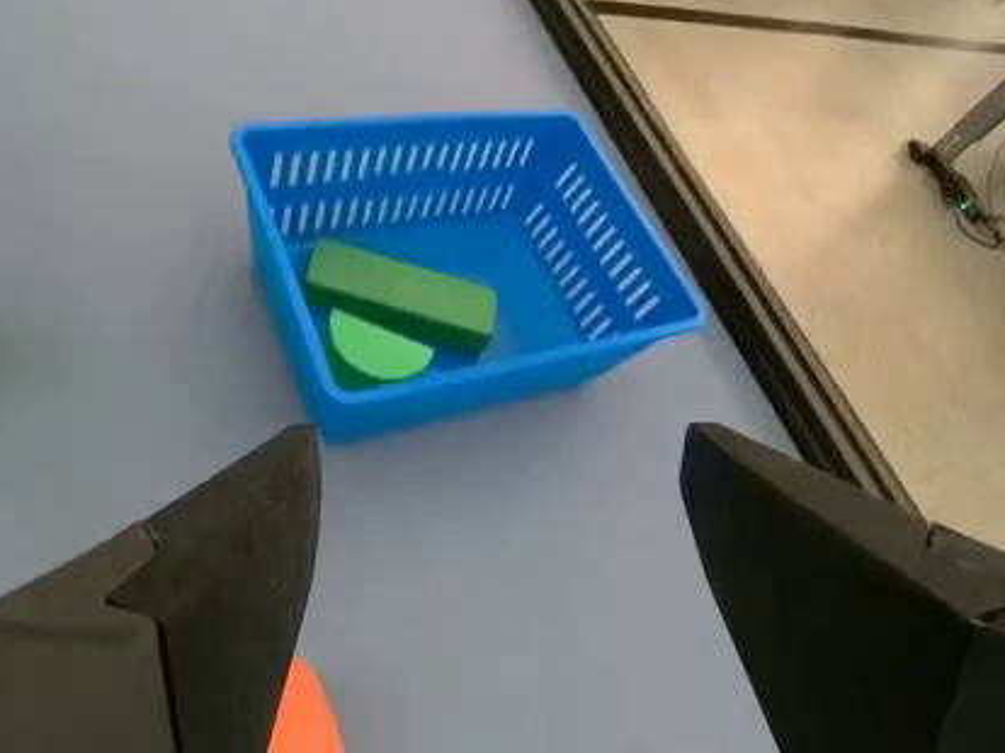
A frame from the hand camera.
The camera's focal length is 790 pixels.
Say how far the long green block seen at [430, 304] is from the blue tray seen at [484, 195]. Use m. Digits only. 0.066
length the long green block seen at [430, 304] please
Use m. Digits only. 0.074
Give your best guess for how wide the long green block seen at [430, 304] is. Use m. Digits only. 0.026
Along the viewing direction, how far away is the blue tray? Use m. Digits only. 0.342
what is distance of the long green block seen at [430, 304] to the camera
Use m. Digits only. 0.303
